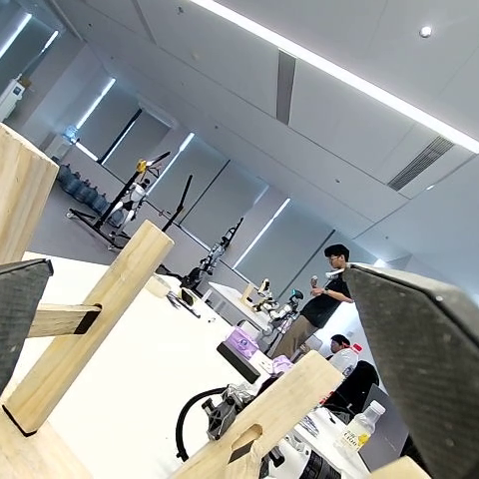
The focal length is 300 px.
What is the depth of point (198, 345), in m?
0.87
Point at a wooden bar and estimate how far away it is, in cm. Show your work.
Position in the image: (62, 361)
Edge pixels: (16, 423), (161, 233)
Apparent size = sqrt((161 - 16)^2 + (423 - 233)^2) = 239 px
Real size ≈ 21.9 cm
Depth = focal length * real size / apparent size = 300 * 21.9 / 239 = 27.5 cm
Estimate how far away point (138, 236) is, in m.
0.29
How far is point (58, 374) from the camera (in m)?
0.28
